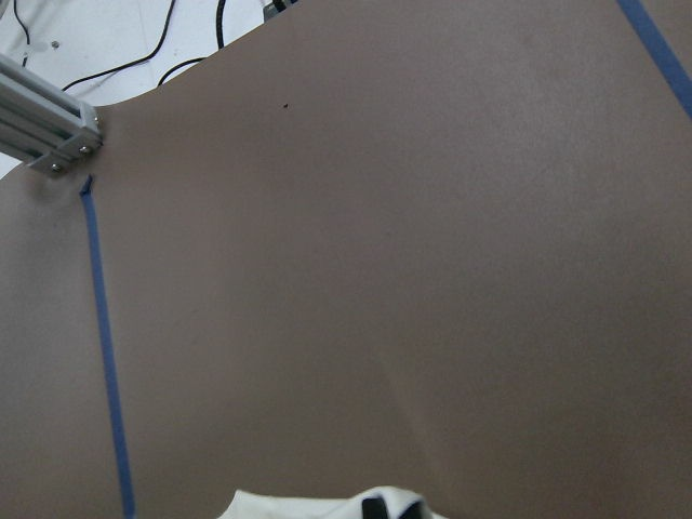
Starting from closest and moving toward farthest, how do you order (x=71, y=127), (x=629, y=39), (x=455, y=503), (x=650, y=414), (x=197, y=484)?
(x=650, y=414)
(x=455, y=503)
(x=629, y=39)
(x=197, y=484)
(x=71, y=127)

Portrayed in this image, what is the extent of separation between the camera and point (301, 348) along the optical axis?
1.024 feet

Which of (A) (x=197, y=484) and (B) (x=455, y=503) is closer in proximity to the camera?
(B) (x=455, y=503)

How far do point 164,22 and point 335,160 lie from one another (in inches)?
15.31

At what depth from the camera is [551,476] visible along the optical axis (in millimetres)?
246

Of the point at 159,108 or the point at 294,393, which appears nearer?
the point at 294,393

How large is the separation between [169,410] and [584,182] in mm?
295

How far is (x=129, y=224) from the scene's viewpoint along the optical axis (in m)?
0.390

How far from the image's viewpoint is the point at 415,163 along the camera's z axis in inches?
12.34

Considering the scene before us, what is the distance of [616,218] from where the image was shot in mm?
263

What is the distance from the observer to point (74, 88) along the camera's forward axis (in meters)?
0.616

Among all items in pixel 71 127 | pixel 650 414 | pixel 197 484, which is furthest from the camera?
pixel 71 127

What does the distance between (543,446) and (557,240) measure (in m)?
0.107

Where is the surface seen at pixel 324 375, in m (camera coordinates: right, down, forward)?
(-0.014, 0.071, 0.302)

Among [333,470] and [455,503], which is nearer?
[455,503]

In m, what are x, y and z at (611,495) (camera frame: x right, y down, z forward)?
(0.124, 0.112, 0.235)

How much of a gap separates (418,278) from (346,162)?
0.309 feet

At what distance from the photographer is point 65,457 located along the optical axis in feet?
1.176

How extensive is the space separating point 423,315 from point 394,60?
0.174 m

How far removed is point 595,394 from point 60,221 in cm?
41.5

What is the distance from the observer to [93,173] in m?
0.418

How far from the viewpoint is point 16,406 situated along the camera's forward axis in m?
0.388

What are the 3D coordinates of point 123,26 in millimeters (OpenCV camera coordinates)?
(-274, -284, 613)
